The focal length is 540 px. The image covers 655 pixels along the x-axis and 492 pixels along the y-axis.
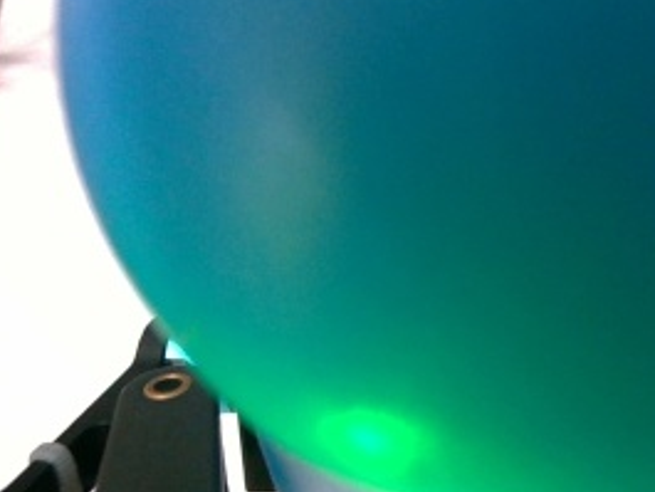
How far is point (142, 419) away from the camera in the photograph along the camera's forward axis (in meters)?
0.067

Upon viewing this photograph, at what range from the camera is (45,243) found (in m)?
0.297

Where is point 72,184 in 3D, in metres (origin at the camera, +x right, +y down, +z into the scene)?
(-0.145, -0.035, 0.321)

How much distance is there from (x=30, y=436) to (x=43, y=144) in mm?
184

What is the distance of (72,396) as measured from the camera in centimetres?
24.4

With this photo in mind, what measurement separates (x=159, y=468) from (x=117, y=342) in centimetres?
21.8

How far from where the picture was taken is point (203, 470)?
0.189ft

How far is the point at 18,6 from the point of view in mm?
435

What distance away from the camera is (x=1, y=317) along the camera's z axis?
0.272 metres

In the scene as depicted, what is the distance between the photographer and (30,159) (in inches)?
13.19

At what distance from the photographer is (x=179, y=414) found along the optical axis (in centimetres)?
6.7

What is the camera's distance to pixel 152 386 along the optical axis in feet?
0.239

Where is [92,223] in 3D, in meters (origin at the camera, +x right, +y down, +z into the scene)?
(-0.127, -0.012, 0.304)

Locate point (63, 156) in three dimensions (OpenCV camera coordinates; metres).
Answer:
(-0.157, -0.053, 0.336)
